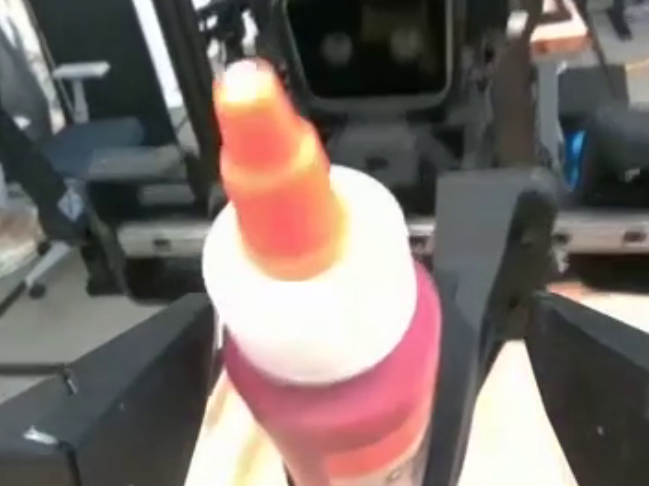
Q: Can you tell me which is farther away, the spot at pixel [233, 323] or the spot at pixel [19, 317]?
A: The spot at pixel [19, 317].
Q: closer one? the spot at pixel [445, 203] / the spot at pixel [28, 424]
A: The spot at pixel [28, 424].
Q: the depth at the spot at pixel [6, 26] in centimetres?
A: 280.3 centimeters.
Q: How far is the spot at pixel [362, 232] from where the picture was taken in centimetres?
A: 7.5 centimeters.
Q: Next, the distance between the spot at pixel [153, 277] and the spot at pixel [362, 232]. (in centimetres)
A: 14.7 centimeters.
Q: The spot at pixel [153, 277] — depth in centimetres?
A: 20.7 centimeters.
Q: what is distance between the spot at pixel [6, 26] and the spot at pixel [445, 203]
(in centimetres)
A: 323.6 centimeters.
